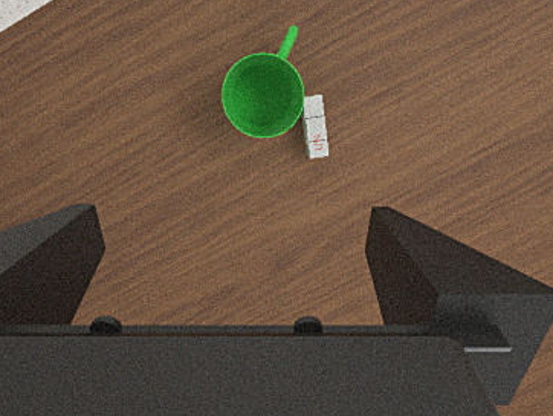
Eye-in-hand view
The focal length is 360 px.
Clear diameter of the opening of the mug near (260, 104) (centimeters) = 7.9
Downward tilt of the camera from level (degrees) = 72
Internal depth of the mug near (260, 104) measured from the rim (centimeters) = 9.9
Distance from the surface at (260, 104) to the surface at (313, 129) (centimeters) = 7.5
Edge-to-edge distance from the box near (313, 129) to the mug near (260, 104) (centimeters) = 0.8
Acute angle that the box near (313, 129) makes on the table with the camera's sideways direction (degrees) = 81
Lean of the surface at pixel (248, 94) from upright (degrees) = 90
